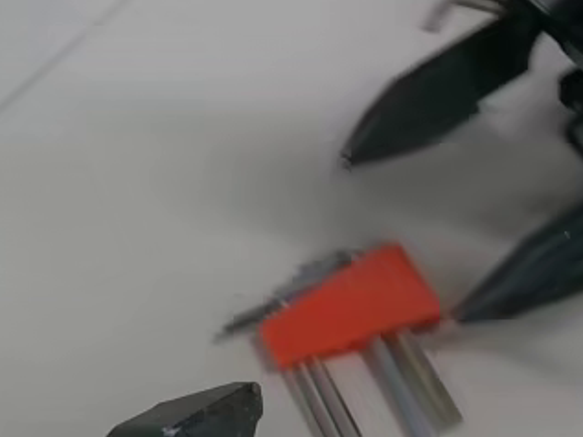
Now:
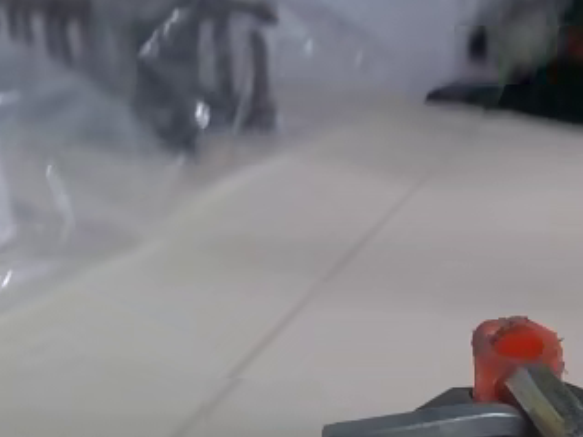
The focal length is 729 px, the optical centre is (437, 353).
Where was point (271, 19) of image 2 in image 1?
out of view
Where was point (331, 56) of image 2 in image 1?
out of view
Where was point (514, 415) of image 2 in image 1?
on the gripper
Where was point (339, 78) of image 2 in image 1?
out of view
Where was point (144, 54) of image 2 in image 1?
out of view
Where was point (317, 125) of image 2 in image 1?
out of view
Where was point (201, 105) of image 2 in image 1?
out of view
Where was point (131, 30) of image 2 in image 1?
out of view
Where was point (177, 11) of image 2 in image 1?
out of view
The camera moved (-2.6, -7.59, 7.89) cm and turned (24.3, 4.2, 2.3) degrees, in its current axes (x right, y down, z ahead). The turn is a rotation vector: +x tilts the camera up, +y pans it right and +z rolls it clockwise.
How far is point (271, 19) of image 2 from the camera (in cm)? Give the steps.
Match in image 1: out of view, so can't triangulate
Estimated depth ≈ 55.6 cm
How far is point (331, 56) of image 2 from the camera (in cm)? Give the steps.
Match in image 1: out of view, so can't triangulate
Estimated depth ≈ 58.7 cm
